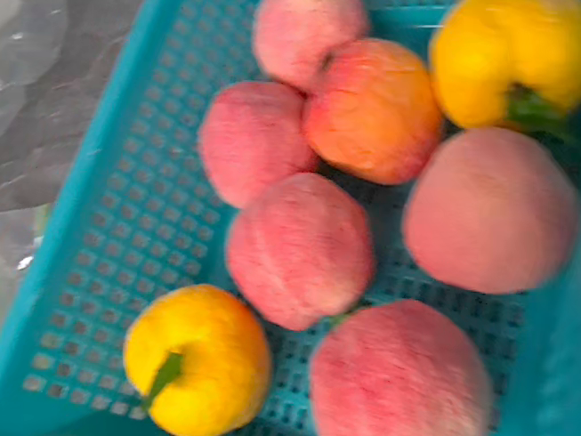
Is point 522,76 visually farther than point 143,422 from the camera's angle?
No

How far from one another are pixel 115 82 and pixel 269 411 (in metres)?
0.190

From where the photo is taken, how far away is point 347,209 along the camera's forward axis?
0.293m

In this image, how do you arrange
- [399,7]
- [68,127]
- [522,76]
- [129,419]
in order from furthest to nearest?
1. [68,127]
2. [399,7]
3. [129,419]
4. [522,76]

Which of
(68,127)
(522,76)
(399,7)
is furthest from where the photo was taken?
(68,127)

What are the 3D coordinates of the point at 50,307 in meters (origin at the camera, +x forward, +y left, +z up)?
(0.303, 0.125, -0.043)

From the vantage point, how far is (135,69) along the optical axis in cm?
33.0

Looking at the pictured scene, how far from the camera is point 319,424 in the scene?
0.255 meters

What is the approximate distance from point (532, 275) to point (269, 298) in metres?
0.120

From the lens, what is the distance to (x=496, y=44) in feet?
0.911

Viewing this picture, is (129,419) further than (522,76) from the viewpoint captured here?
Yes

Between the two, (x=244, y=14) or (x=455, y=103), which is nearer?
(x=455, y=103)

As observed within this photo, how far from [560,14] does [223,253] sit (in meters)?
0.223

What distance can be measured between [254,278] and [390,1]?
19.0cm

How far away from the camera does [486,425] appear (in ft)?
0.801

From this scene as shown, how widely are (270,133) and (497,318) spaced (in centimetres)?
14.7

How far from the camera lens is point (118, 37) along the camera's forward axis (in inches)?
21.01

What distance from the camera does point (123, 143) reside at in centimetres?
32.7

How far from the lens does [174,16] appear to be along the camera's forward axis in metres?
0.349

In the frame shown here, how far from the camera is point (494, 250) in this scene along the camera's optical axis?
25.1cm

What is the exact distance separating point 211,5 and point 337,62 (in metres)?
0.104

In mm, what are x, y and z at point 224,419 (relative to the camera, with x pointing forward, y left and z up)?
(293, 33, -92)

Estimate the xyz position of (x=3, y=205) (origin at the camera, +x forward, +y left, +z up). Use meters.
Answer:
(0.520, 0.257, 0.010)
